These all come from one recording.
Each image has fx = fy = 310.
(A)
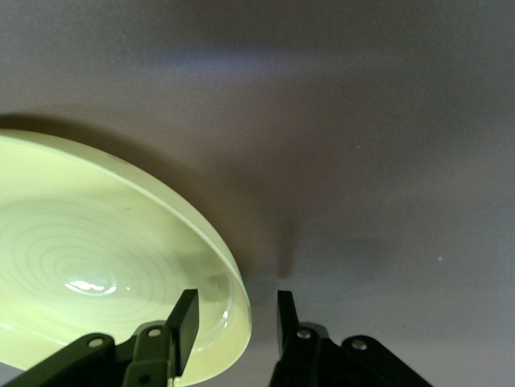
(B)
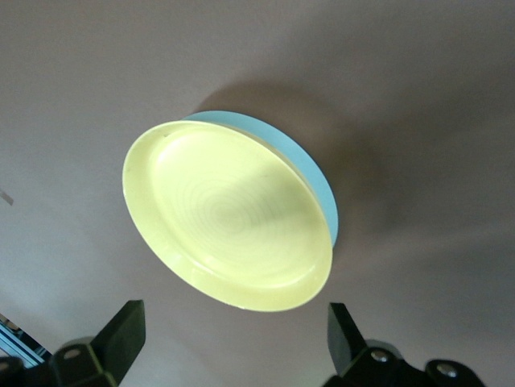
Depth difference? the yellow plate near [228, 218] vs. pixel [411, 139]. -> Relative to pixel [411, 139], the yellow plate near [228, 218] is further back by 5.1 centimetres.
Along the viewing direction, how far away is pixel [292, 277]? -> Measured from the camera, pixel [292, 277] is 24.7 centimetres away.
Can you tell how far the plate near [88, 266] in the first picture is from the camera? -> The picture puts the plate near [88, 266] in the first picture at a depth of 15.9 centimetres.
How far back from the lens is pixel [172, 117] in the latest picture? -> Pixel [172, 117] in the latest picture lies at roughly 26.2 centimetres from the camera.
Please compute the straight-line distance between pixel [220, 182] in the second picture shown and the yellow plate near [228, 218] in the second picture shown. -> A string stretched from pixel [220, 182] in the second picture shown to the yellow plate near [228, 218] in the second picture shown would measure 3.2 centimetres.
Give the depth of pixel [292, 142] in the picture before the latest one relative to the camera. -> The range from the camera to pixel [292, 142] in the picture before the latest one is 11.4 centimetres.
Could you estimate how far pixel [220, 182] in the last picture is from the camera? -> Looking through the camera, pixel [220, 182] in the last picture is about 22.8 centimetres away.
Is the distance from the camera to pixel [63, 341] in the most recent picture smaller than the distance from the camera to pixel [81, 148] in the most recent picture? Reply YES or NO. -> NO
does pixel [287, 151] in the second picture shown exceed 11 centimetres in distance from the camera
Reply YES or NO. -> YES
